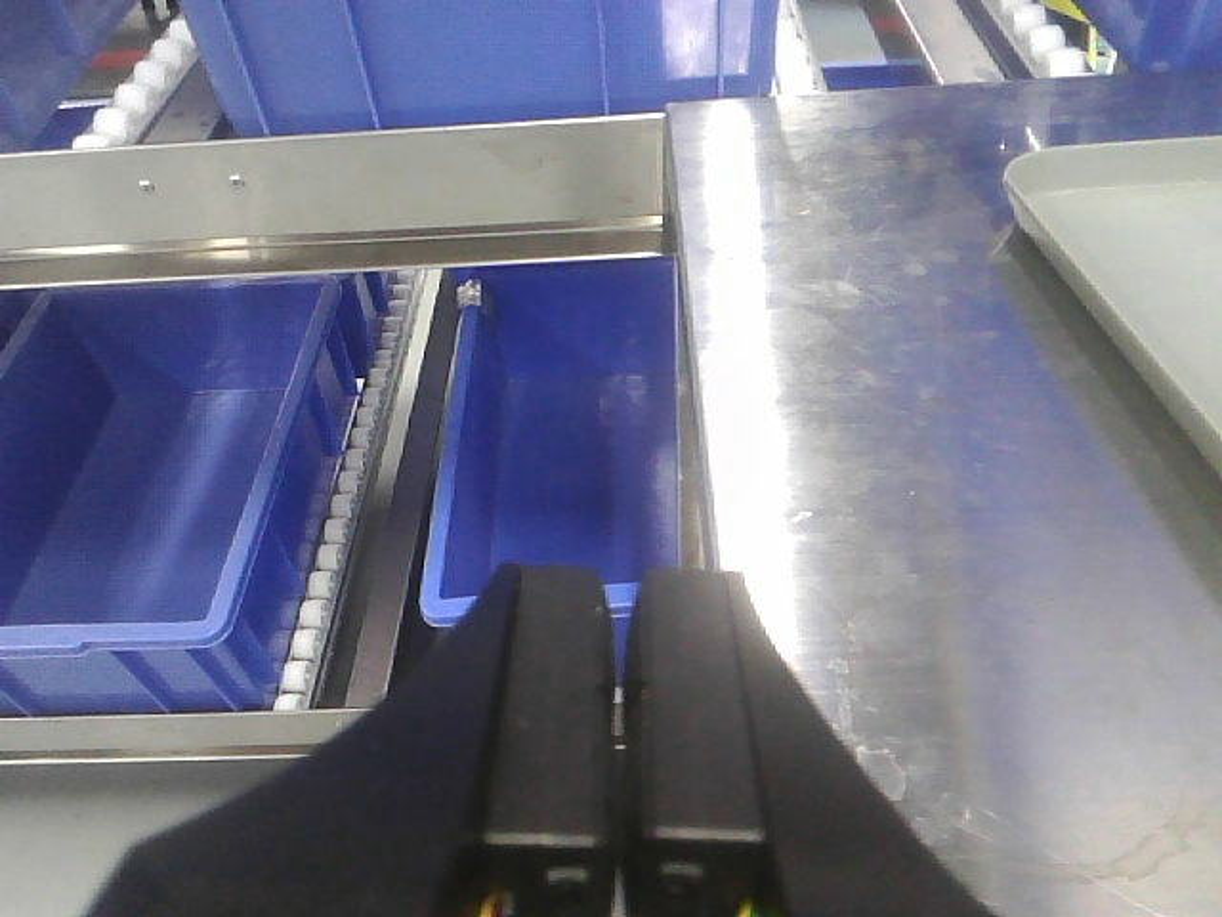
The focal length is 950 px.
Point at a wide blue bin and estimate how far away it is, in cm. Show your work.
Position in the image: (294, 65)
Edges: (209, 67), (772, 67)
Size in the image = 772 − 209 = 563 px
Physical size ≈ 31.2 cm
Depth = focal length × physical size / size in the image = 950 × 31.2 / 563 = 52.6 cm
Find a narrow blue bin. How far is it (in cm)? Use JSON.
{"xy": [558, 472], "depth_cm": 104.1}
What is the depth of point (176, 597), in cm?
92.7
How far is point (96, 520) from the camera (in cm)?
101.0
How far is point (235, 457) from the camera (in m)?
1.07
